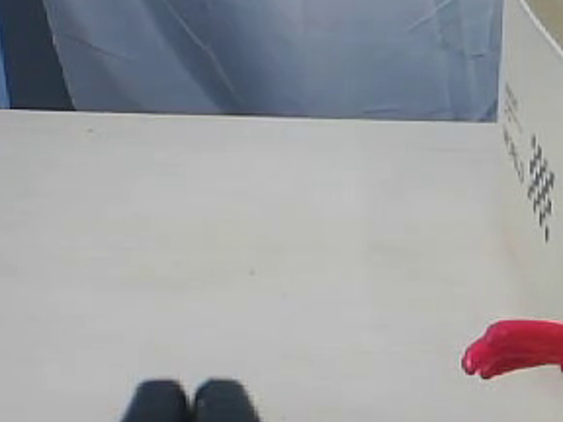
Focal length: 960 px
> Checking: how far is point (20, 24) from my camera right now?
[a] 99.3 cm [b] 45.5 cm
[a]
> Tell me how far into the scene point (470, 301) sits, measured from the camera.
[a] 49.7 cm [b] 11.9 cm [c] 24.3 cm
[a]
> Find the distance between point (309, 186) and the camera.
[a] 60.1 cm [b] 30.9 cm
[a]
> Can you tell if point (323, 163) is more than 40 cm away from the camera?
[a] No [b] Yes
[b]
> Distance from camera to point (438, 344): does it exceed 100 cm?
[a] No [b] Yes
[a]
> Check which of point (429, 163) and point (100, 26) is farther from the camera.
[a] point (100, 26) [b] point (429, 163)
[a]
